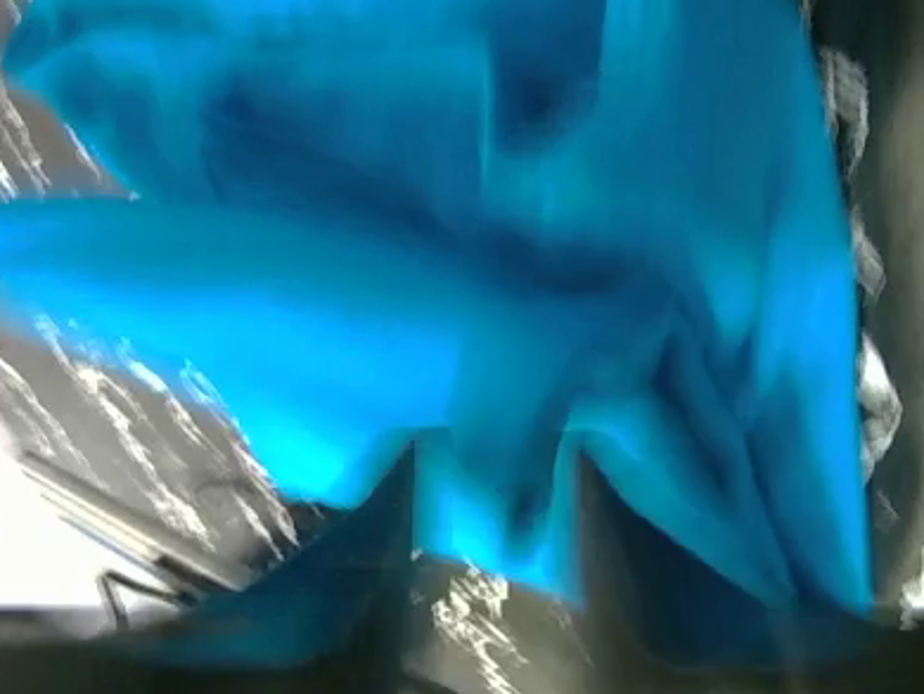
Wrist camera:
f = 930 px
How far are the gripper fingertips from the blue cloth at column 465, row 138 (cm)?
8.0 centimeters.
